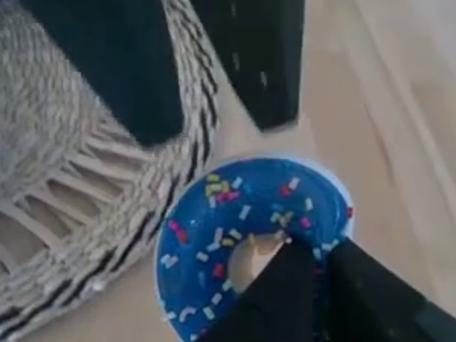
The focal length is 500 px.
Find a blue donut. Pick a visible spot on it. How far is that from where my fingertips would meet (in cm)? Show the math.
Where the fingertips would meet: at (310, 270), depth ~ 10.9 cm
Blue donut: at (266, 196), depth ~ 10.3 cm
Forward = object depth - fingertip depth = 10.3 - 10.9 = -0.6 cm
Right of the fingertips ~ -1.0 cm
Down from the fingertips ~ -1.6 cm
Total distance = sqrt(forward**2 + right**2 + down**2) = sqrt((-0.6)**2 + (-1.0)**2 + (-1.6)**2) = 2.0 cm
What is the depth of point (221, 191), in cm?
10.4
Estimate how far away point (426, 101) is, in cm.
38.2
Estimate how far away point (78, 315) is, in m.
0.224
